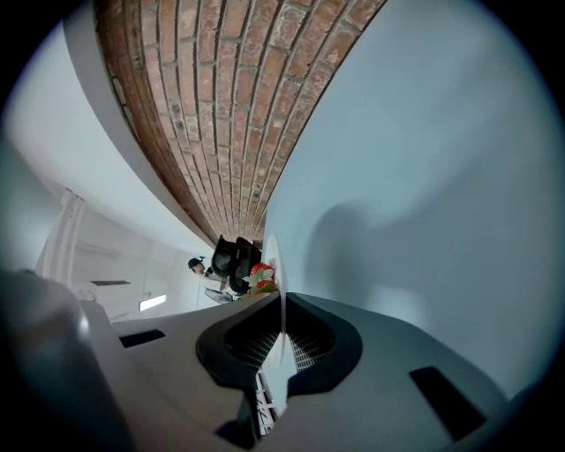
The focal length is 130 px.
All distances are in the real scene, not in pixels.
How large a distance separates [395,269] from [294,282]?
0.226 meters

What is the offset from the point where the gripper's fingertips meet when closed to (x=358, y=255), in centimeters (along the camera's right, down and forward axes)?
(9.4, -1.9, 3.2)

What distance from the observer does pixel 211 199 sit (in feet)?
2.869

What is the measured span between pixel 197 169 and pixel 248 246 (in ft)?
2.393

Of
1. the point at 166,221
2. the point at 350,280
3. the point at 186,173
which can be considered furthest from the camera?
the point at 166,221

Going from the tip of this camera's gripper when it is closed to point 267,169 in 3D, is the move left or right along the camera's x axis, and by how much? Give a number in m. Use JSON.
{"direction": "left", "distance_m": 0.066}

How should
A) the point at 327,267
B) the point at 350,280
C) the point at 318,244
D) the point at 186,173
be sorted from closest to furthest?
the point at 350,280 → the point at 327,267 → the point at 318,244 → the point at 186,173

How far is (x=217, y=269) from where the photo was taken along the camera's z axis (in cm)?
81.4

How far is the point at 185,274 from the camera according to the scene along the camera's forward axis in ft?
11.561

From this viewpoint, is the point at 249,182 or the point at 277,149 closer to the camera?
the point at 277,149

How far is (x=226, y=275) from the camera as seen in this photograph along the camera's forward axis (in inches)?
32.62

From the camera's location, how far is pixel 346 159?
0.179 m

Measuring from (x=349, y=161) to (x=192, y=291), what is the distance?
191.93 inches

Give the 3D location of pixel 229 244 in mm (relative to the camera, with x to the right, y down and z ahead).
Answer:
(-400, 142, 939)

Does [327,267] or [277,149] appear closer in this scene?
[327,267]

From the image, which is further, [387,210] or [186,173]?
[186,173]

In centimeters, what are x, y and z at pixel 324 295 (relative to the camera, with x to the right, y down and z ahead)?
(6.2, 10.5, 18.2)

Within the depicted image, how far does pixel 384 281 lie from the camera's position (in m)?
0.102

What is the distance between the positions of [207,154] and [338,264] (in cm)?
63.2

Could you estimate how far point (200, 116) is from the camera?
0.327m

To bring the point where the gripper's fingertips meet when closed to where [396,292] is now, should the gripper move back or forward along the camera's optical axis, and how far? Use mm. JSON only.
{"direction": "back", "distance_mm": 19}

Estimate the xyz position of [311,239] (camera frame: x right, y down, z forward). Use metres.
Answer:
(0.055, 0.027, 0.253)

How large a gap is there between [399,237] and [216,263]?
0.945m

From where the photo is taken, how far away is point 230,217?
1156 mm

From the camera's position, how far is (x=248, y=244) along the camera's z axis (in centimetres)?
114.7

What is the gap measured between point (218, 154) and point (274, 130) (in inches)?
10.56

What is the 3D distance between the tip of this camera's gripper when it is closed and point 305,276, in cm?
15.8
